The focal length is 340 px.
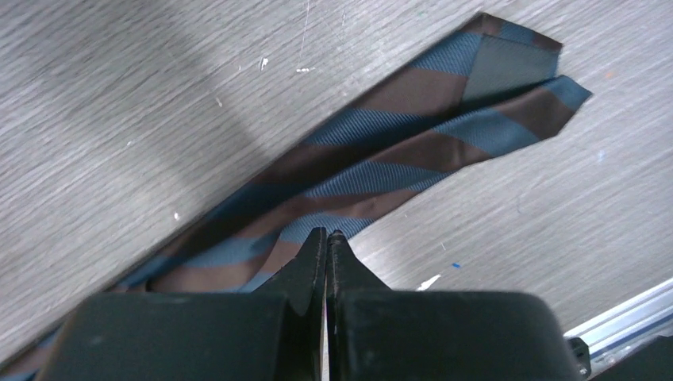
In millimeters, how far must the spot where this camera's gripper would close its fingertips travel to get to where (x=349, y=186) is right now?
40

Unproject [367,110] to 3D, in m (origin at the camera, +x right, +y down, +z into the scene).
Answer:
(0.017, -0.040, 0.165)

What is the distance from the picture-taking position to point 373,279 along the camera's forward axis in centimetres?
8.8

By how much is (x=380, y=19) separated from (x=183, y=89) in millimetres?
89

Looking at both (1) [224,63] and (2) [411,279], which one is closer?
(1) [224,63]

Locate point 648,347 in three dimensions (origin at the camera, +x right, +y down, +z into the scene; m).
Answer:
(0.313, 0.151, 0.338)

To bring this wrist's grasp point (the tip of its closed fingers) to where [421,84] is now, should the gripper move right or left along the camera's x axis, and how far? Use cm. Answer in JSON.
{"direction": "right", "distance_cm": 4.5}

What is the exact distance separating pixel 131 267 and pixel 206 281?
0.039 metres

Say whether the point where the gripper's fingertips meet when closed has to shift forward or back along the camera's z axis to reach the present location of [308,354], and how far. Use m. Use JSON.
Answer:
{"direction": "back", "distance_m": 0.094}

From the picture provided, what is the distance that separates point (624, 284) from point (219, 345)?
382 mm

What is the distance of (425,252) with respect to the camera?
22.3 centimetres

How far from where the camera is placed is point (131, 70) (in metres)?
0.136

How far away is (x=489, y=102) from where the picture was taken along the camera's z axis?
6.90 inches

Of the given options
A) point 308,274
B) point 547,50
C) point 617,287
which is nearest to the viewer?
point 308,274

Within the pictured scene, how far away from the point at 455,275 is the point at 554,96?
0.423 feet

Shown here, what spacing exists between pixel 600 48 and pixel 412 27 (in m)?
0.109

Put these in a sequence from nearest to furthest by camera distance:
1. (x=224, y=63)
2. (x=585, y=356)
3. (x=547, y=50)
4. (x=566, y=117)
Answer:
1. (x=224, y=63)
2. (x=547, y=50)
3. (x=566, y=117)
4. (x=585, y=356)

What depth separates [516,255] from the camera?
0.805ft

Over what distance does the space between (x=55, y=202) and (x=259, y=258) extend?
99 mm

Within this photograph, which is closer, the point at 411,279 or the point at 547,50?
the point at 547,50

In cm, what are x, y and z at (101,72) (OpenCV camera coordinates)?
(-9.1, -4.8, 13.4)

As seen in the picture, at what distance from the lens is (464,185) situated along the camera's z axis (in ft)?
0.667

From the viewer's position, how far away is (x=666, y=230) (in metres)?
0.272

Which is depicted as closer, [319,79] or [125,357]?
[125,357]

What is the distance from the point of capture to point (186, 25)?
13.3cm

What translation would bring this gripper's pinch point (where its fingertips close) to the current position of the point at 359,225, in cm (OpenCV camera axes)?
(1.9, -0.1, 4.8)

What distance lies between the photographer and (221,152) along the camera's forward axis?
6.32 inches
